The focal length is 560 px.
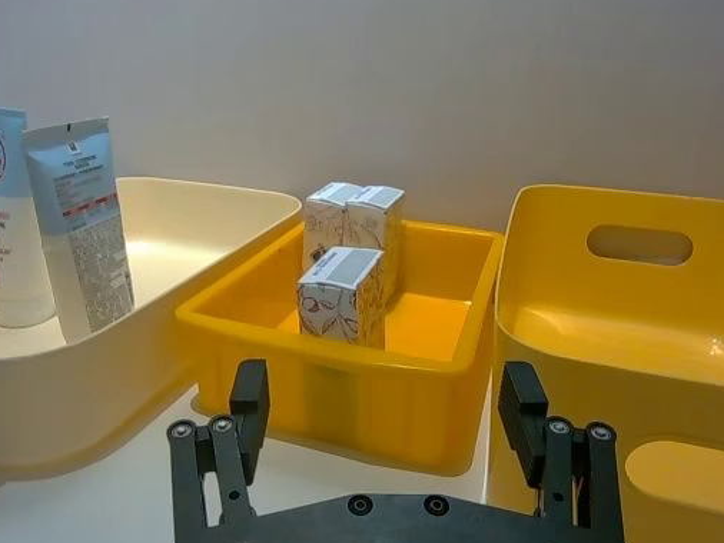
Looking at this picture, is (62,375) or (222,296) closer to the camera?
(62,375)

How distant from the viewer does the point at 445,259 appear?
515 mm

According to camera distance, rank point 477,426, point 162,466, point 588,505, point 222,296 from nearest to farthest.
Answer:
1. point 588,505
2. point 162,466
3. point 477,426
4. point 222,296

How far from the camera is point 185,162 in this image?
602mm

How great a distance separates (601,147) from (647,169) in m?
0.039

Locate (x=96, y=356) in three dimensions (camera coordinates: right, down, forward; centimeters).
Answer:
(-14.5, 4.6, 30.3)

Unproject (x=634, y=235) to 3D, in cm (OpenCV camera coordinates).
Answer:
(22.8, -3.1, 47.1)

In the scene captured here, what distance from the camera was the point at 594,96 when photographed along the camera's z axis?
447 mm

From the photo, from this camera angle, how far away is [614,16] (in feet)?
1.388

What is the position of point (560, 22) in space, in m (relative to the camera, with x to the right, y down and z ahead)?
(0.154, -0.195, 0.436)

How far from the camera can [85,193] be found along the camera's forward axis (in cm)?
35.7

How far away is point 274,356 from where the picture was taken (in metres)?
0.317

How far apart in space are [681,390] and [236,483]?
0.524ft

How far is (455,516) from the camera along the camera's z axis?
0.383 ft

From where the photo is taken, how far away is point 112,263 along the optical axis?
380 millimetres

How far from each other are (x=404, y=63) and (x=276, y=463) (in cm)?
34.5

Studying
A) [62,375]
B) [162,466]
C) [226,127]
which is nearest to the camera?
[62,375]

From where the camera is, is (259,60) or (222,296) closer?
(222,296)

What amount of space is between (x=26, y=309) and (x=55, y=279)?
0.123m

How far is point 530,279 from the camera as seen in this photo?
19.67 inches

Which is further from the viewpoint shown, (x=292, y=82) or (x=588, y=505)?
(x=292, y=82)

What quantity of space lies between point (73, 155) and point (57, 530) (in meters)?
0.219

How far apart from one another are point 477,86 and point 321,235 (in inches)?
7.17
